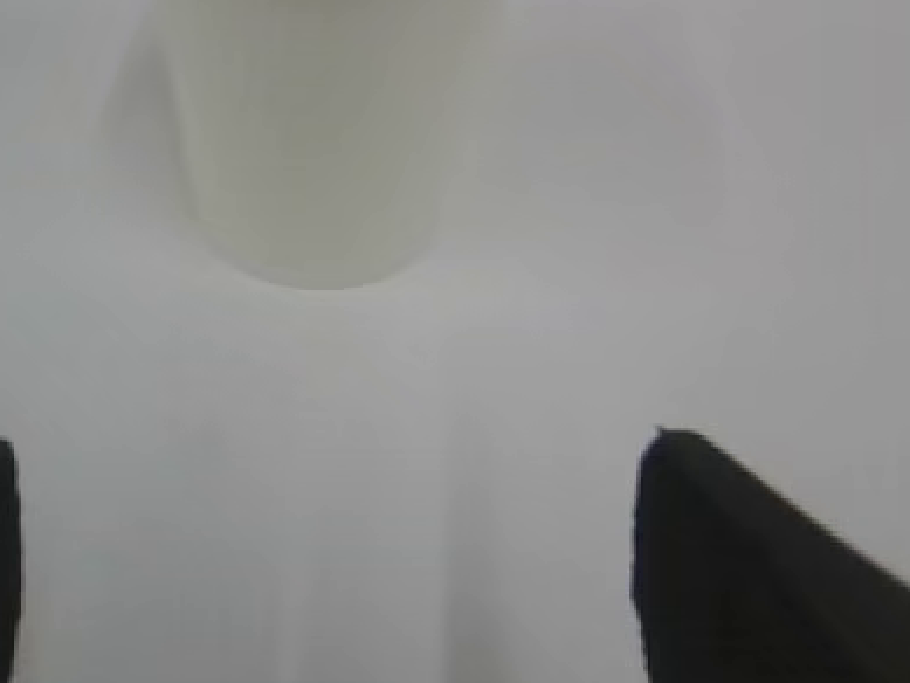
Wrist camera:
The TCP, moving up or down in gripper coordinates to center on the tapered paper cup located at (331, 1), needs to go 1.6 inches up.
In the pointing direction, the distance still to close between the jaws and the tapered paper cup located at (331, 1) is 2.8 inches.
